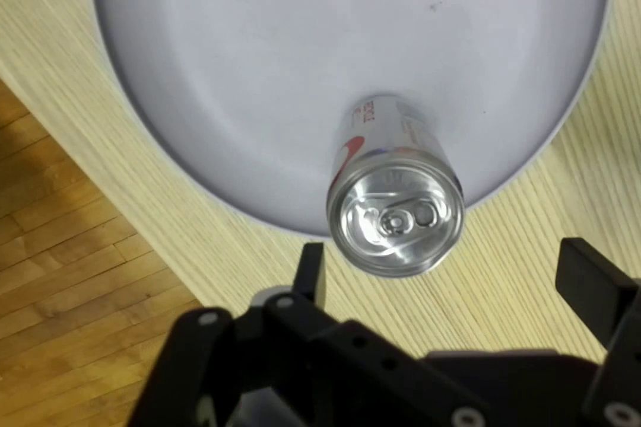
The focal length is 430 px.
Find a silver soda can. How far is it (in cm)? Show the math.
Pixel: (394, 194)
Edges: (333, 175), (463, 200)
Size in the image = √((463 - 333)² + (200 - 175)²) = 132 px
True size ≈ 5.2 cm
Distance = focal length × true size / size in the image = 430 × 5.2 / 132 = 16.9 cm
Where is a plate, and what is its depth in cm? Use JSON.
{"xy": [246, 73], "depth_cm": 24.7}
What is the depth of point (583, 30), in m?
0.233
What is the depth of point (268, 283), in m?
0.309
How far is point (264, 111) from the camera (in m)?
0.256
